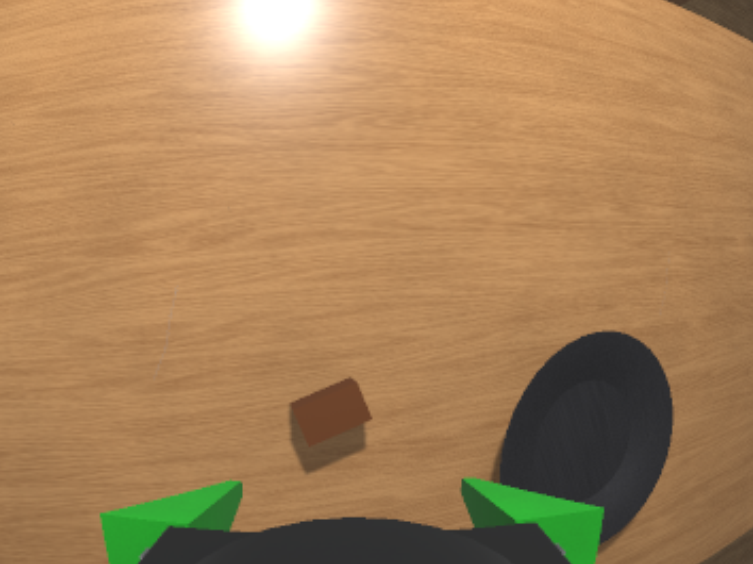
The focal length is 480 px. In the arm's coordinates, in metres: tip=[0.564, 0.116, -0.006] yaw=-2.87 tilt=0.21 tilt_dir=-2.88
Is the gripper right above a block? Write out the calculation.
Block: at (330, 411)
Spot straight below the gripper: (316, 428)
Offset right in the image ≈ 0.008 m
Offset up in the image ≈ 0.009 m
Image right, in the arm's axes = (cos(yaw), sin(yaw)) = (cos(-2.87), sin(-2.87)) = (-0.963, -0.268)
Image up, in the arm's axes = (-sin(yaw), cos(yaw)) = (0.268, -0.963)
Move = offset right × image right + offset up × image up = 0.008 × (-0.963, -0.268) + 0.009 × (0.268, -0.963) = (-0.005, -0.011) m
Target = tip + move = (0.564, 0.116) + (-0.005, -0.011) = (0.559, 0.105) m
Distance to move = √((-0.005)² + (-0.011)²) = 0.012 m
Lined up (within 0.02 m)? 0.012 < 0.02, so yes
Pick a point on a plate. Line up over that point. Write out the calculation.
Plate: at (592, 428)
Spot straight below the gripper: (316, 428)
Offset right in the image ≈ 0.201 m
Offset up in the image ≈ -0.025 m
Image right, in the arm's axes = (cos(yaw), sin(yaw)) = (cos(-2.87), sin(-2.87)) = (-0.963, -0.268)
Image up, in the arm's axes = (-sin(yaw), cos(yaw)) = (0.268, -0.963)
Move = offset right × image right + offset up × image up = 0.201 × (-0.963, -0.268) + (-0.025) × (0.268, -0.963) = (-0.200, -0.030) m
Target = tip + move = (0.564, 0.116) + (-0.200, -0.030) = (0.364, 0.086) m
Distance to move = √((-0.200)² + (-0.030)²) = 0.202 m
Already lined up (within 0.02 m)? 0.202 ≥ 0.02, so no
